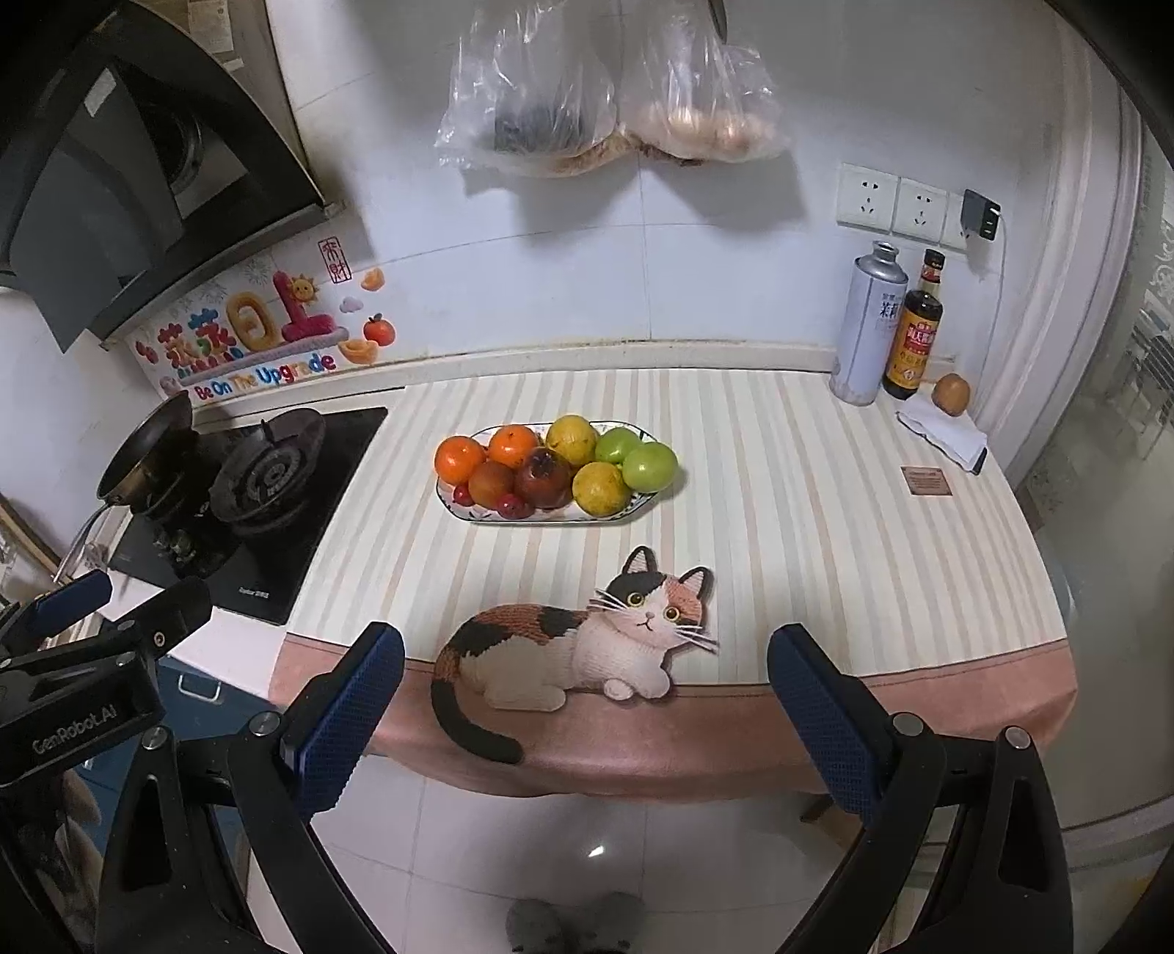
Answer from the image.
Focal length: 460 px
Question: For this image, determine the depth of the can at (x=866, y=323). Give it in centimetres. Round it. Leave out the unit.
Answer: 49

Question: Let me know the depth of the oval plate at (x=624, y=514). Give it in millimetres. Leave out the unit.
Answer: 484

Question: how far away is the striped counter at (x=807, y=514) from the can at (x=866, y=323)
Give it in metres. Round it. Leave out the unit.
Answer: 0.28

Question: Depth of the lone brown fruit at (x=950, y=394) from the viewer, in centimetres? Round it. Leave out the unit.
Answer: 52

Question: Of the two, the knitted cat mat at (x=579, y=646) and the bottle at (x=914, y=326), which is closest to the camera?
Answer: knitted cat mat

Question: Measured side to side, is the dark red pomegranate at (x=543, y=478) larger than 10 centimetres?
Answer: nope

